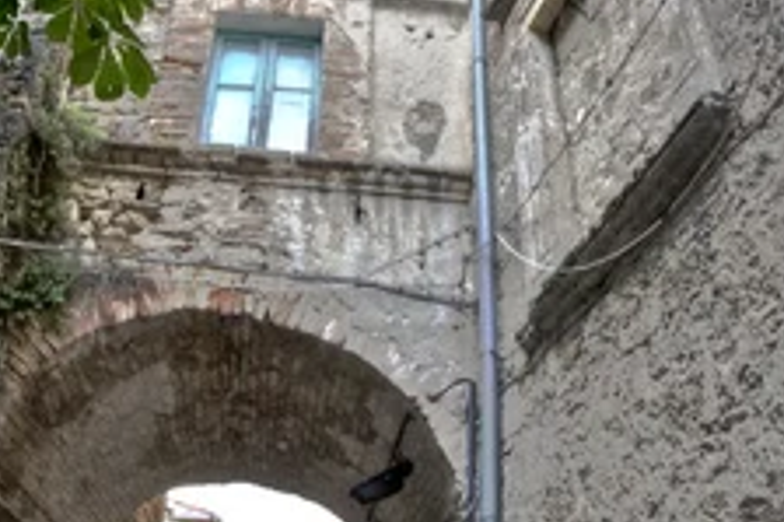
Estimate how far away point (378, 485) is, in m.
6.22
